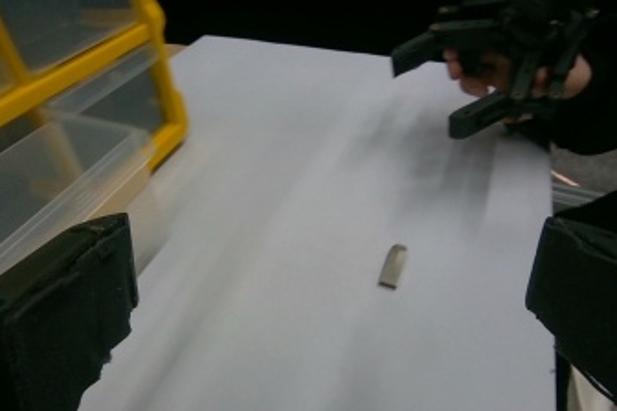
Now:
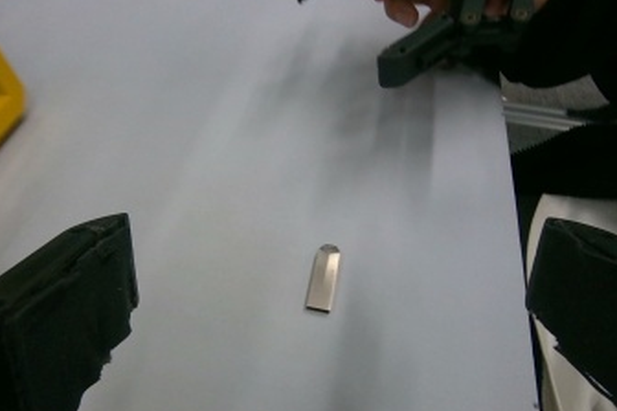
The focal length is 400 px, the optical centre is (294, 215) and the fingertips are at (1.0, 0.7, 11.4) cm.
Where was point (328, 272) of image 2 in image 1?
[397, 262]
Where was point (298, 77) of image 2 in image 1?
[384, 134]
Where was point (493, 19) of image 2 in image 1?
[535, 96]
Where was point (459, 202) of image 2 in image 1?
[506, 230]
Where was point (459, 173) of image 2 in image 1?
[509, 210]
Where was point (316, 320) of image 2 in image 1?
[386, 292]
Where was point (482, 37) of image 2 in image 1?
[526, 108]
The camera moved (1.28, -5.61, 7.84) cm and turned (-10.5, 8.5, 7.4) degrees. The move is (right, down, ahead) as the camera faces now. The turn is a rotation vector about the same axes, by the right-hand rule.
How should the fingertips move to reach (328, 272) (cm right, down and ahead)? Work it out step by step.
Match in image 1: (397, 262)
Lens distortion: small
With the camera's turn undone = (397, 262) rotated by (10.5, -8.5, -7.4) degrees = (336, 179)
Disparity in y = 179 - 272 = -93 px
Pixels from centre = 179 - 215 = -36 px
Depth = (focal length * move down - pixels from centre * move ahead) / disparity = (400 * (-5.61) - (-36) * 7.84) / (-93) = (-2244 - (-282.24)) / (-93) = -1961.76 / (-93) = 21.1 cm
Right of the camera = (x - centre x) * depth / focal length = (328 - 294) * 21.1 / 400 = 1.8 cm
Down from the camera = (y - centre y) * depth / focal length = (272 - 215) * 21.1 / 400 = 3.0 cm
From the fingertips = (right, down, depth) - fingertips = (1.8, 3.0, 21.1) - (1.0, 0.7, 11.4) = (0.8, 2.3, 9.7) cm
Between the fingers? no
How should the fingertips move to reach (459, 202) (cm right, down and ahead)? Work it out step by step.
Match in image 1: (506, 230)
Lens distortion: small
With the camera's turn undone = (506, 230) rotated by (10.5, -8.5, -7.4) degrees = (433, 135)
Disparity in y = 135 - 202 = -67 px
Pixels from centre = 135 - 215 = -80 px
Depth = (focal length * move down - pixels from centre * move ahead) / disparity = (400 * (-5.61) - (-80) * 7.84) / (-67) = (-2244 - (-627.2)) / (-67) = -1616.8 / (-67) = 24.1 cm
Right of the camera = (x - centre x) * depth / focal length = (459 - 294) * 24.1 / 400 = 9.9 cm
Down from the camera = (y - centre y) * depth / focal length = (202 - 215) * 24.1 / 400 = -0.8 cm
From the fingertips = (right, down, depth) - fingertips = (9.9, -0.8, 24.1) - (1.0, 0.7, 11.4) = (8.9, -1.5, 12.7) cm
Between the fingers? no
